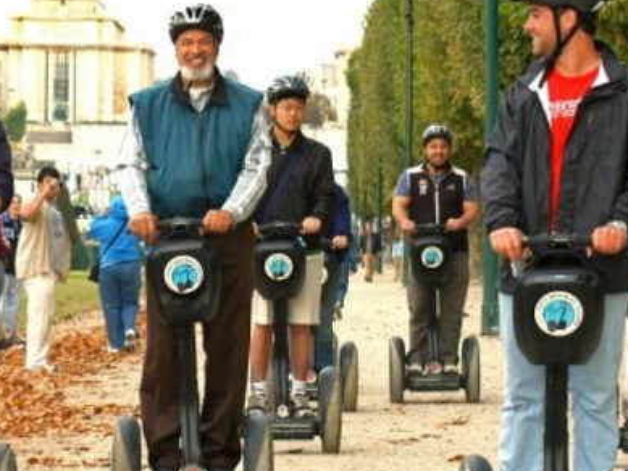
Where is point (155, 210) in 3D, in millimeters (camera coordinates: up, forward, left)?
(88, 8256, 554)

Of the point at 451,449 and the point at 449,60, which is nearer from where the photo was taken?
the point at 451,449

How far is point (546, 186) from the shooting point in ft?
21.1

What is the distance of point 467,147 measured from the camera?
46.5 metres

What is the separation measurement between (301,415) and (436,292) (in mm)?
3395

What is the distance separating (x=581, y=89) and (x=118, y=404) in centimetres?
957

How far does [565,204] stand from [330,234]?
21.0 ft

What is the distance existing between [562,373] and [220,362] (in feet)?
7.16

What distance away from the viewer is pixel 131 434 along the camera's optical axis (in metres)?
7.93

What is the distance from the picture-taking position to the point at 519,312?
6.18 metres

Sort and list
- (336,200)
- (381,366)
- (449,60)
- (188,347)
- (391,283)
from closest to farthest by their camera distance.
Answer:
(188,347) → (336,200) → (381,366) → (449,60) → (391,283)

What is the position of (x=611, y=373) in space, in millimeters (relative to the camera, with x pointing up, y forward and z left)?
(-375, 6388, -806)

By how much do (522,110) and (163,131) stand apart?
2091 mm

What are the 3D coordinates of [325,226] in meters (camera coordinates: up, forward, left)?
(0.05, 12.12, -0.06)

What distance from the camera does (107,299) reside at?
2239 cm

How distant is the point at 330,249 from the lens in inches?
527

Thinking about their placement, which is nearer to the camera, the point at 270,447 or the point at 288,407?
the point at 270,447

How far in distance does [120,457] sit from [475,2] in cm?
3107

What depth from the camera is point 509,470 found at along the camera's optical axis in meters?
6.42

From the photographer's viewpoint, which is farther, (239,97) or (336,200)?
(336,200)

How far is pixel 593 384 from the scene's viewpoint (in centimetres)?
640

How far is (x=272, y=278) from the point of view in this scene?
11.1 m

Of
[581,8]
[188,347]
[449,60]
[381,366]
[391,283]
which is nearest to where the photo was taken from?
[581,8]
